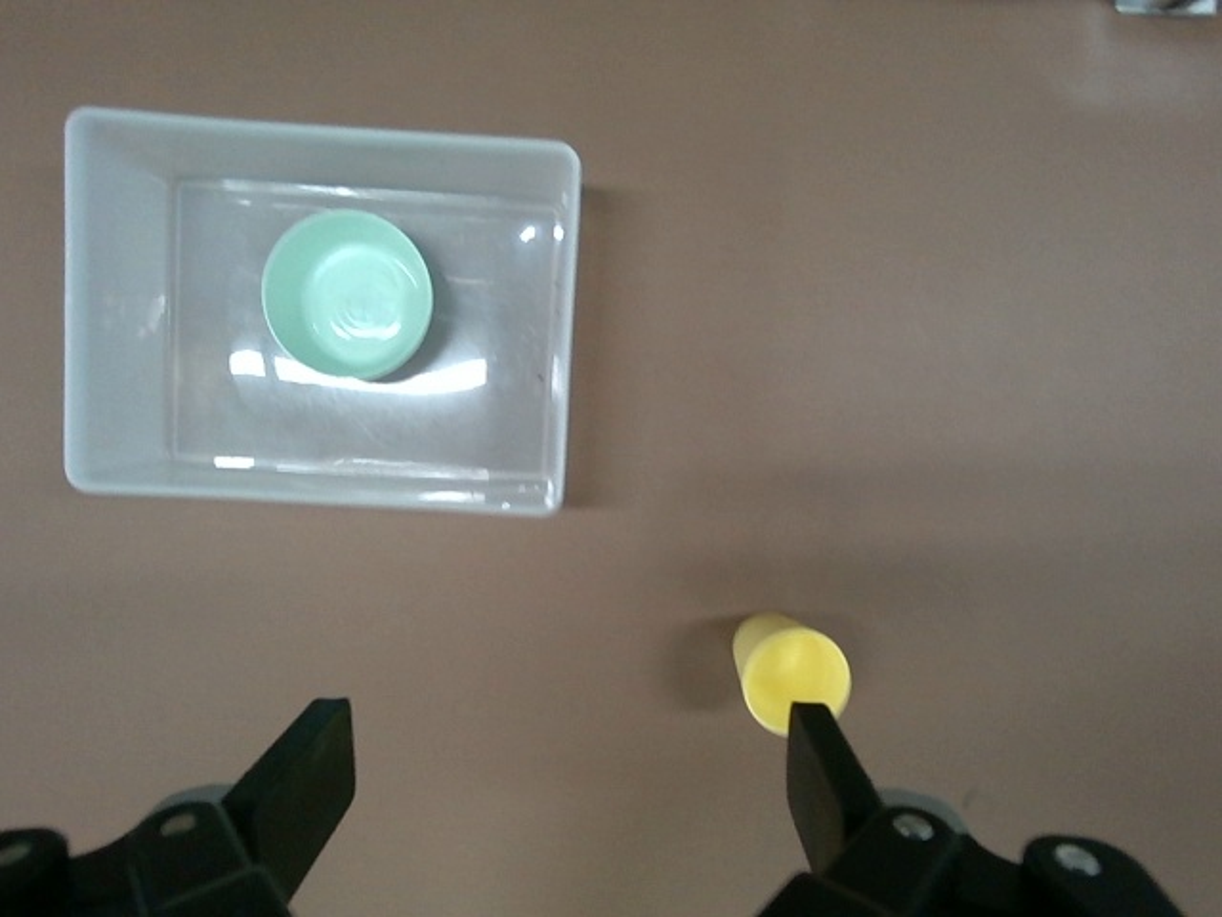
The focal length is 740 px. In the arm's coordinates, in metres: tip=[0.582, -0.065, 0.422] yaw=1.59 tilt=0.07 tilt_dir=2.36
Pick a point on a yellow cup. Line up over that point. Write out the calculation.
Yellow cup: at (791, 663)
Where the gripper would land: (577, 525)
Gap right in the picture ≈ 0.149 m
Gap up in the picture ≈ -0.094 m
Picture right, in the arm's axes = (cos(yaw), sin(yaw)) = (cos(1.59), sin(1.59)) = (-0.019, 1.000)
Picture up, in the arm's axes = (-sin(yaw), cos(yaw)) = (-1.000, -0.019)
Move = gap right × picture right + gap up × picture up = 0.149 × (-0.019, 1.000) + (-0.094) × (-1.000, -0.019) = (0.091, 0.151) m
Target = tip + move = (0.582, -0.065) + (0.091, 0.151) = (0.673, 0.086) m
Length of the move = √(0.091² + 0.151²) = 0.176 m
Lined up already (within 0.02 m)? 0.176 ≥ 0.02, so no
